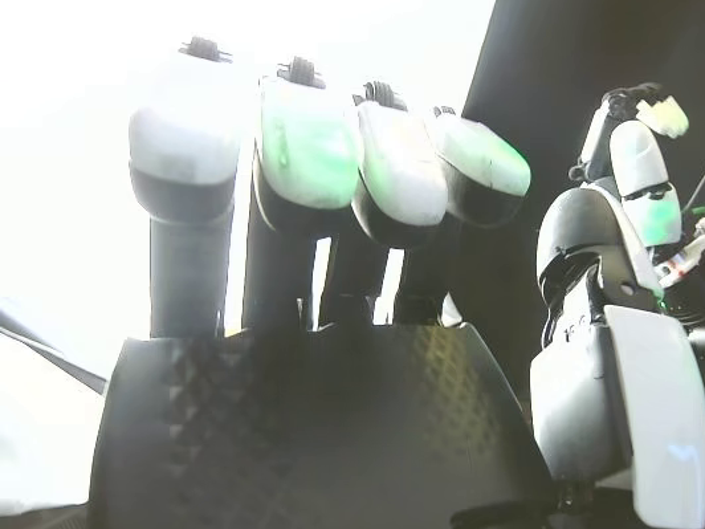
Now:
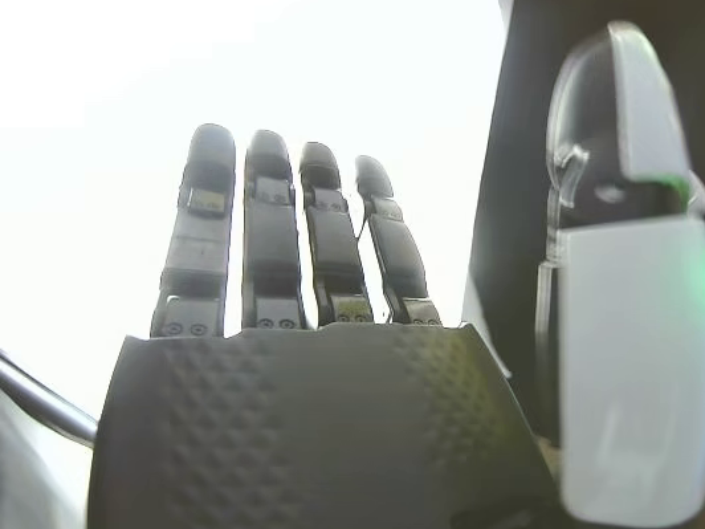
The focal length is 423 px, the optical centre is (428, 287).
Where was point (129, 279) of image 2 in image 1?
[82, 167]
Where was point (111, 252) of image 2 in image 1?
[64, 134]
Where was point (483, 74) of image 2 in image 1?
[478, 6]
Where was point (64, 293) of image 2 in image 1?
[5, 173]
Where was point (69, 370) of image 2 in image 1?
[7, 262]
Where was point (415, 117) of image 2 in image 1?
[406, 39]
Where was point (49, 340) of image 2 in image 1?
out of view
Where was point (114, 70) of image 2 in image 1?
out of view
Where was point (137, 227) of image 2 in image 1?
[95, 109]
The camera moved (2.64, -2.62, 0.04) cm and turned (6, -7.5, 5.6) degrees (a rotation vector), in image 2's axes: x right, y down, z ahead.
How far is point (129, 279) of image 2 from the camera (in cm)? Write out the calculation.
Match in image 1: (82, 167)
Lens distortion: too large to triangulate
Depth ≈ 34.9 cm
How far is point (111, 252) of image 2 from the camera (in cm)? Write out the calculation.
Match in image 1: (64, 134)
Lens distortion: too large to triangulate
Depth ≈ 33.6 cm
